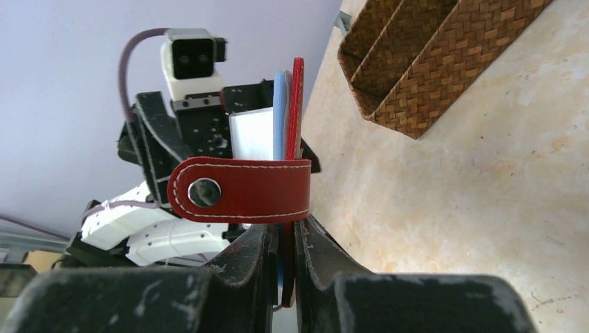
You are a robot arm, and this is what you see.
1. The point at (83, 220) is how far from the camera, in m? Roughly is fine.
0.50 m
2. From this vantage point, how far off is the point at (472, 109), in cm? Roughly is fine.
31 cm
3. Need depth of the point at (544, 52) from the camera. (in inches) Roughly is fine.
10 in
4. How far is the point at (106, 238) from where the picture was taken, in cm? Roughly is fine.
48 cm
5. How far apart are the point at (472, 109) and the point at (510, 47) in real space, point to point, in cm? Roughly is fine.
7 cm
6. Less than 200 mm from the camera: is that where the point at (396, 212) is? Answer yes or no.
No
